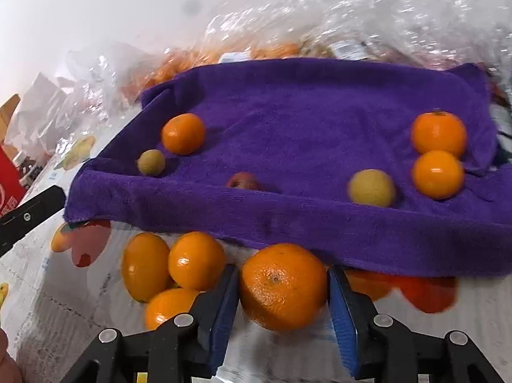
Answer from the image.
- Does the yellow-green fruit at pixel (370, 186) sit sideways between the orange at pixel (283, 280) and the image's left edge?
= no
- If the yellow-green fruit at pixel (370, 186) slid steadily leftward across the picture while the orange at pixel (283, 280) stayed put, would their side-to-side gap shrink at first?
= yes
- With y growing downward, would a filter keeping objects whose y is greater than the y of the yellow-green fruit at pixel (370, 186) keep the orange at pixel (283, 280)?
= yes
